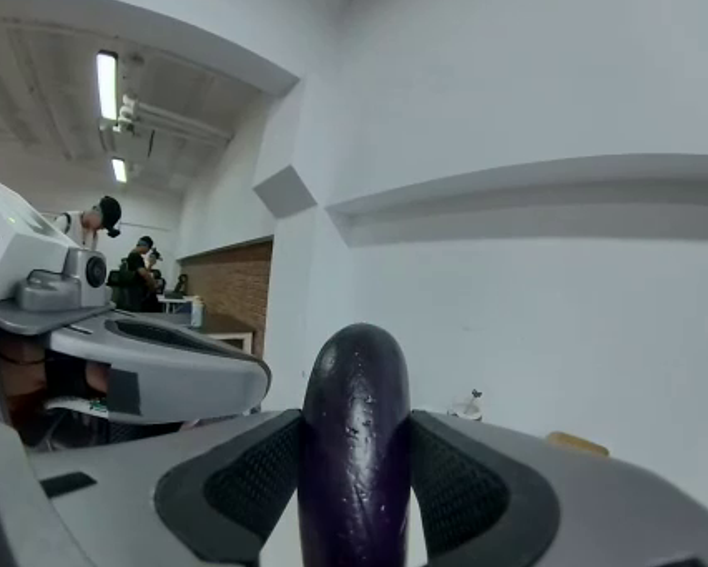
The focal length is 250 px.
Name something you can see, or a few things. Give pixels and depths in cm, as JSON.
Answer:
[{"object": "glossy dark-purple eggplant", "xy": [356, 466], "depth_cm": 8.2}]

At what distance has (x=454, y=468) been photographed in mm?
68

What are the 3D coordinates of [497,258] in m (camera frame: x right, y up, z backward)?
(0.443, 0.078, -0.709)

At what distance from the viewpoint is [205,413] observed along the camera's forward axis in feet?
0.32

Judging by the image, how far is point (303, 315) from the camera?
1.10m

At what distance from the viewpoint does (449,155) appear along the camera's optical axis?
68.3 centimetres

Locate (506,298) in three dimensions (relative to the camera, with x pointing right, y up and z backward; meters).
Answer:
(0.457, -0.044, -0.684)

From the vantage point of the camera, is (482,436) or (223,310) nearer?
(482,436)

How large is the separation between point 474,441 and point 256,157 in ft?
8.18

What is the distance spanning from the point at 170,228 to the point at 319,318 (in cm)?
598.0

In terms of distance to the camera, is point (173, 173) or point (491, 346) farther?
point (173, 173)

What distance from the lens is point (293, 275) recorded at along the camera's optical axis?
1.19 m

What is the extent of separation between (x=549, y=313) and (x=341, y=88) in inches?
53.37

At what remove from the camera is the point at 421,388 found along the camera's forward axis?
86.1cm

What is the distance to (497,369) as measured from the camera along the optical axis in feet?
2.22

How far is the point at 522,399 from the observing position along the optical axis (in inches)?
24.10

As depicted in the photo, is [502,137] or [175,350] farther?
[502,137]

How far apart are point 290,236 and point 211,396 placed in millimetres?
1222
